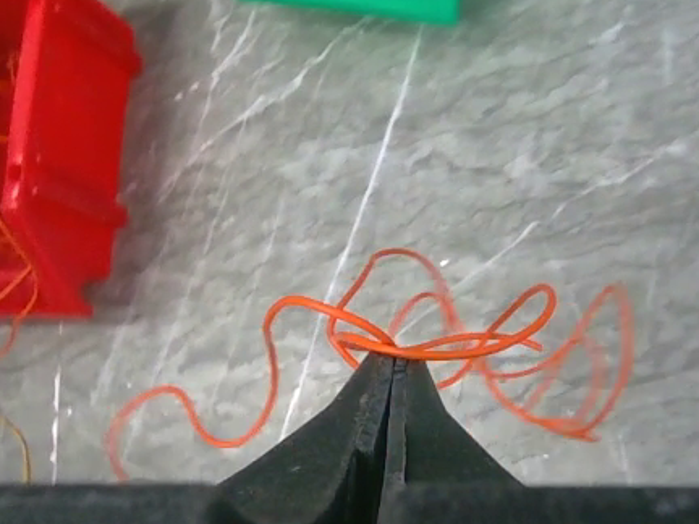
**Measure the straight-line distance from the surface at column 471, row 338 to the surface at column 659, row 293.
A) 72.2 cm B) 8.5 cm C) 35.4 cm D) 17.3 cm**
B)

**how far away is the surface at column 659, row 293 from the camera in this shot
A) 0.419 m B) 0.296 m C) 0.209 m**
B)

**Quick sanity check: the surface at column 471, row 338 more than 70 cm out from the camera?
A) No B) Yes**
A)

